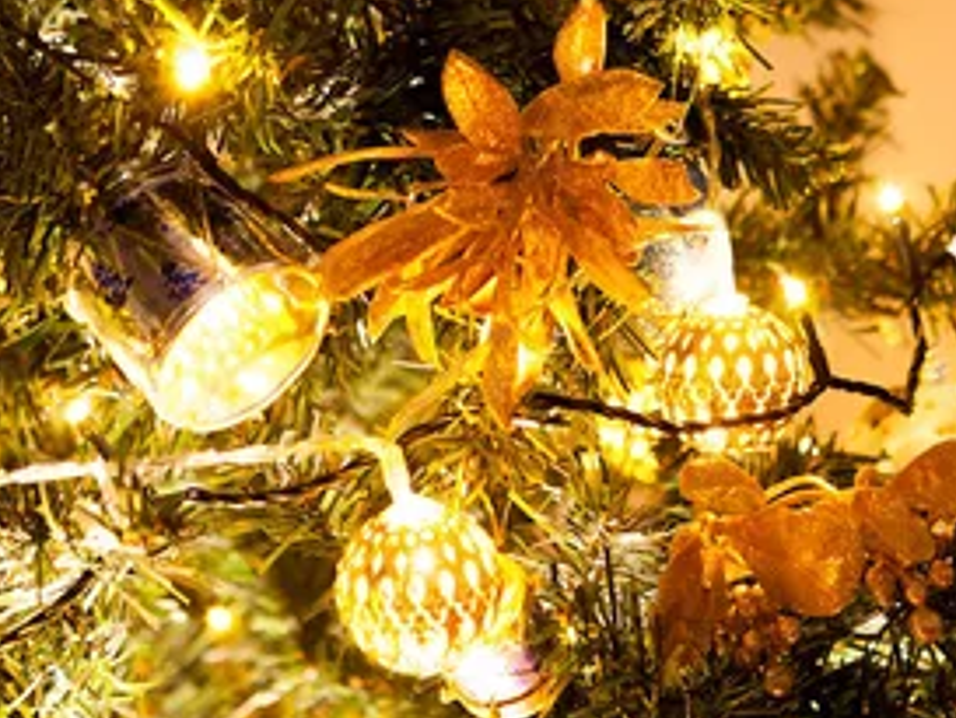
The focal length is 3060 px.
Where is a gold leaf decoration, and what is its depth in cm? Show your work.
Location: (520, 208)
Endpoints: (411, 330), (639, 75)
Size in the image = √((639 - 411)² + (330 - 75)²) = 342 px
Real size ≈ 8.1 cm
Distance = focal length × real size / size in the image = 3060 × 8.1 / 342 = 72.5 cm
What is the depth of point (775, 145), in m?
0.84
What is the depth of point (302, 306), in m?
0.73
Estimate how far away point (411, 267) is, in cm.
71.9
